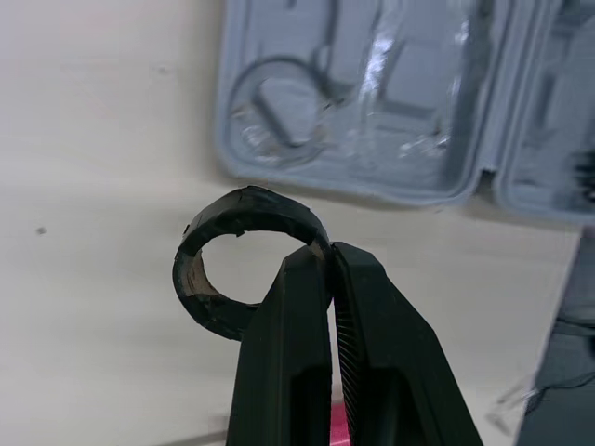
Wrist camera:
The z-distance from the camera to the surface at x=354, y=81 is 163 mm.
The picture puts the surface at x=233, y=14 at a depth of 147 mm.
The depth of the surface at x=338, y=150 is 167 mm.
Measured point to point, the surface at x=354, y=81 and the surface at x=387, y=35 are 25 mm apart.
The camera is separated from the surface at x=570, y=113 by 174 mm.
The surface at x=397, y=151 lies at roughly 173 mm from the camera.
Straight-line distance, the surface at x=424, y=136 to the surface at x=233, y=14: 101 mm.
